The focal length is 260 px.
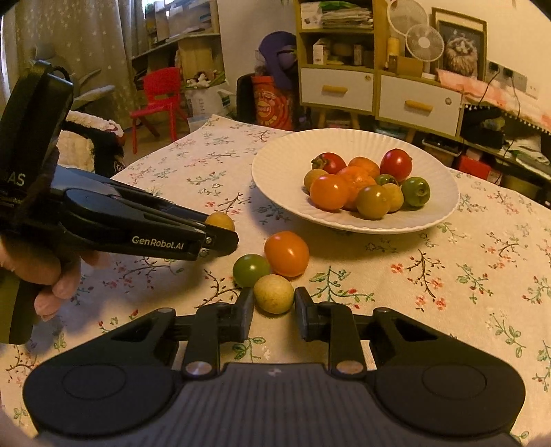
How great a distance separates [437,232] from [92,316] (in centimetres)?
32.3

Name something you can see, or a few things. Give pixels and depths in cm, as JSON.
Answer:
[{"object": "green fruit", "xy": [250, 270], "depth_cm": 17.5}, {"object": "white plate", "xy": [286, 155], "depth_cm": 28.5}, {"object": "orange fruit", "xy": [287, 253], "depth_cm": 18.1}, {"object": "pale yellow fruit", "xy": [274, 293], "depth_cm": 14.0}]

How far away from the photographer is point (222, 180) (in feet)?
1.020

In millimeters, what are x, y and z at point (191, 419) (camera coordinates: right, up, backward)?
(-16, -36, -39)

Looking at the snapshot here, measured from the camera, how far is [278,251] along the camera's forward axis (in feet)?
0.606

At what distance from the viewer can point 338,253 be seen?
8.04 inches

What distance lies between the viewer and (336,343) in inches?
2.69

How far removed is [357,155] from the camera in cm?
29.9

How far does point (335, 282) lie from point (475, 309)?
0.116 m

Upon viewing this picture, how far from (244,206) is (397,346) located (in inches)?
8.91

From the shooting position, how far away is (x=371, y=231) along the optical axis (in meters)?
0.162

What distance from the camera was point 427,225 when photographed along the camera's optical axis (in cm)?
16.1

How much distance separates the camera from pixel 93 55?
133.5 centimetres

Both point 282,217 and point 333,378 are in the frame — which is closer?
point 333,378

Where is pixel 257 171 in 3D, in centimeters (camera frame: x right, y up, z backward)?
(-1.6, 5.9, -23.7)

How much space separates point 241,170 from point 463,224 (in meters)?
0.276

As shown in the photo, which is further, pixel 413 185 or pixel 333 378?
pixel 413 185
